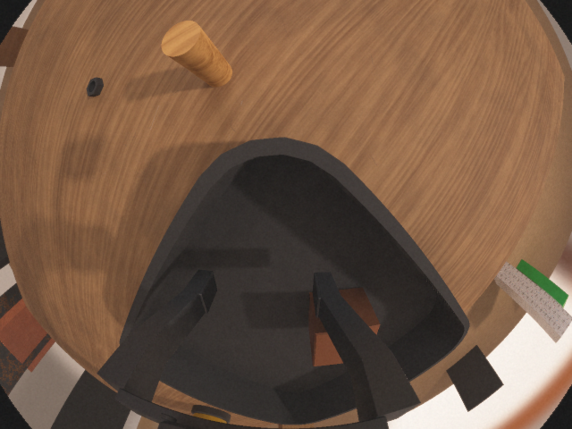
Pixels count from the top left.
To aim directly at the cylinder, the end effector must shift, in its own camera frame, up.
To aim directly at the nut, the end effector must shift, in its own camera frame, up.
To aim directly at the spot at (506, 145), the end effector must shift, in its own camera frame, up.
To aim directly at the spot at (257, 345), the end effector must shift, in its own camera frame, down.
